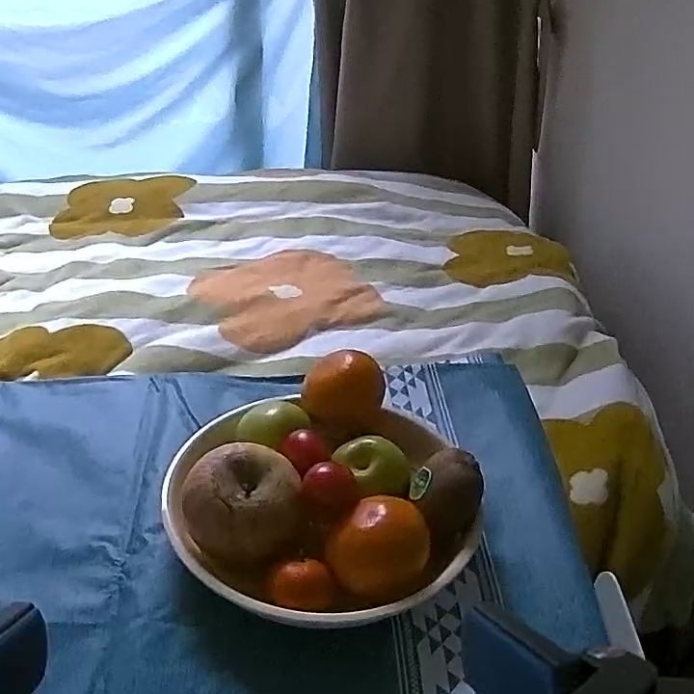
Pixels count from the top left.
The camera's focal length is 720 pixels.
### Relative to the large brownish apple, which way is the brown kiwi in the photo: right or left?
right

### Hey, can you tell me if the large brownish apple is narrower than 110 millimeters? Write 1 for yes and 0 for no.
1

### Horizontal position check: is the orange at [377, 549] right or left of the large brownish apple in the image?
right

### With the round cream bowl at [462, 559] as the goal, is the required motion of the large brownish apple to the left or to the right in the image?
right

